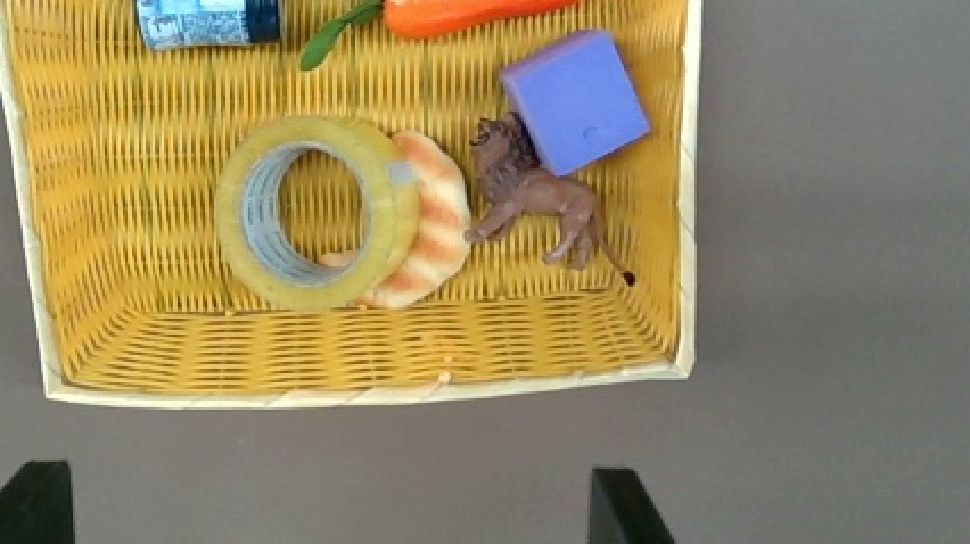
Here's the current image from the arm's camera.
Turn the picture upside down. Is the purple cube at 570,89 now to the right or left of the tape?
Left.
Shooting from very close at one fixed distance, which of the tape or the basket at 121,128 would need fewer photos stitched together to cover all of it?
The tape.
If a report wrongly lists one of the basket at 121,128 or the tape as the larger, which one does it list?
The tape.
In the camera image, which one lacks the other on its left side: the tape or the purple cube at 570,89?
The tape.
If y increases upward from the bottom of the image, is the y of the purple cube at 570,89 minus the y of the tape positive or negative?
Positive.
